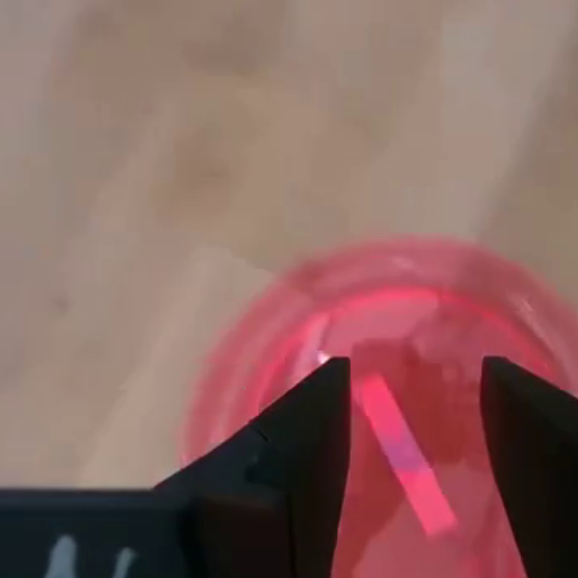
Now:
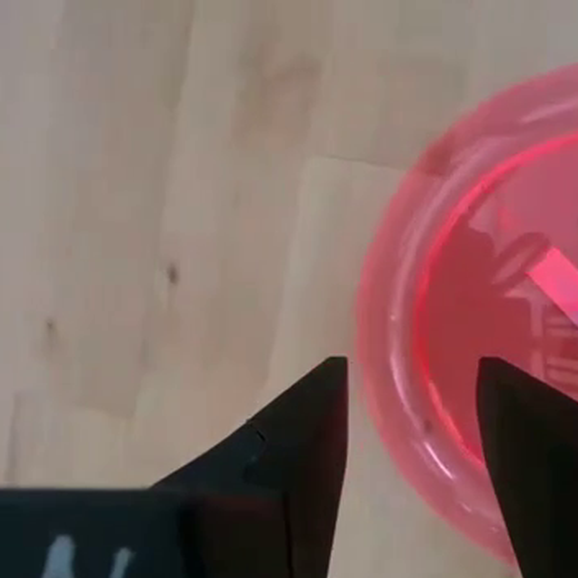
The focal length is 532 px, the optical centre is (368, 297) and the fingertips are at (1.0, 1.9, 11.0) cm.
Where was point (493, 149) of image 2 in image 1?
[349, 283]
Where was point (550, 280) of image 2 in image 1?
[370, 405]
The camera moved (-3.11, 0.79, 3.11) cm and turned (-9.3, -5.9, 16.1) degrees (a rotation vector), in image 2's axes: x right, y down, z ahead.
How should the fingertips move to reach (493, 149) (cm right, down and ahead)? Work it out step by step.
Same point in image 1: (349, 283)
Lens distortion: small
Corrected for the turn = (349, 283) rotated by (9.3, 5.9, -16.1) degrees = (388, 195)
Parallax in x = 388 − 493 = -105 px
Pixels from centre = 388 − 368 = 20 px
Depth = (focal length × move right − pixels from centre × move ahead) ÷ parallax = (532 × (-3.11) − 20 × 3.11) ÷ (-105) = (-1654.52 − 62.2) ÷ (-105) = -1716.72 ÷ (-105) = 16.3 cm
Right of the camera = (x − centre x) × depth ÷ focal length = (493 − 368) × 16.3 ÷ 532 = 3.8 cm
Down from the camera = (y − centre y) × depth ÷ focal length = (149 − 297) × 16.3 ÷ 532 = -4.5 cm
From the fingertips = (right, down, depth) − fingertips = (3.8, -4.5, 16.3) − (1.0, 1.9, 11.0) = (2.8, -6.4, 5.3) cm
If I closed now, would that point be between the fingertips? no
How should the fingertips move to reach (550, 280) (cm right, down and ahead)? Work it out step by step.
Same point in image 1: (370, 405)
Lens distortion: small
Corrected for the turn = (370, 405) rotated by (9.3, 5.9, -16.1) degrees = (442, 306)
Parallax in x = 442 − 550 = -108 px
Pixels from centre = 442 − 368 = 74 px
Depth = (focal length × move right − pixels from centre × move ahead) ÷ parallax = (532 × (-3.11) − 74 × 3.11) ÷ (-108) = (-1654.52 − 230.14) ÷ (-108) = -1884.66 ÷ (-108) = 17.5 cm
Right of the camera = (x − centre x) × depth ÷ focal length = (550 − 368) × 17.5 ÷ 532 = 6.0 cm
Down from the camera = (y − centre y) × depth ÷ focal length = (280 − 297) × 17.5 ÷ 532 = -0.6 cm
From the fingertips = (right, down, depth) − fingertips = (6.0, -0.6, 17.5) − (1.0, 1.9, 11.0) = (5.0, -2.5, 6.5) cm
If I closed now, would that point be between the fingertips? no
